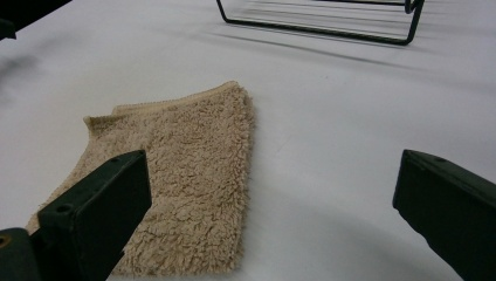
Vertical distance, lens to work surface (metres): 0.136
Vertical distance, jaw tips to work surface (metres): 0.045
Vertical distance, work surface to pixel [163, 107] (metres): 0.015
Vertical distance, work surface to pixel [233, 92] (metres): 0.015
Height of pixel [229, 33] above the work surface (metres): 0.000
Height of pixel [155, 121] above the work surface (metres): 0.015
